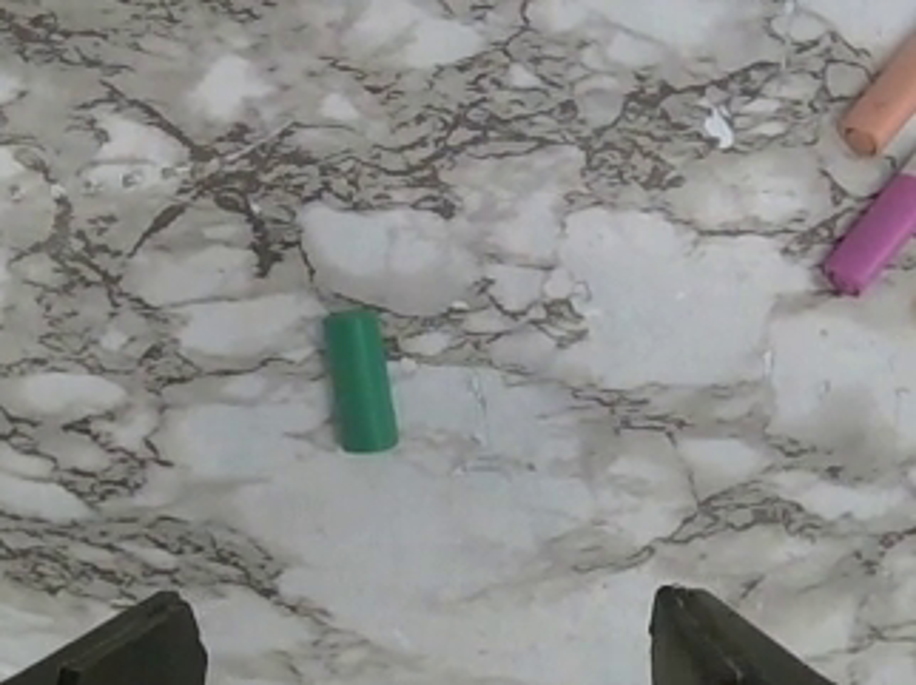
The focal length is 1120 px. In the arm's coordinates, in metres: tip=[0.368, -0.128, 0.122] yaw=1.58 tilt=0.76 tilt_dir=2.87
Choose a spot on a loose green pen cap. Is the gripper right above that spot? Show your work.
Loose green pen cap: at (362, 382)
Going straight down, the gripper lands at: (319, 488)
Offset right in the picture ~ 0.008 m
Offset up in the picture ~ 0.024 m
Picture right, in the arm's axes = (cos(yaw), sin(yaw)) = (cos(1.58), sin(1.58)) = (-0.009, 1.000)
Picture up, in the arm's axes = (-sin(yaw), cos(yaw)) = (-1.000, -0.009)
Move = offset right * picture right + offset up * picture up = 0.008 * (-0.009, 1.000) + 0.024 * (-1.000, -0.009) = (-0.024, 0.008) m
Goal = tip + move = (0.368, -0.128) + (-0.024, 0.008) = (0.344, -0.120) m
Length of the move = sqrt((-0.024)**2 + 0.008**2) = 0.025 m
Lined up (within 0.02 m)? 0.025 >= 0.02, so no
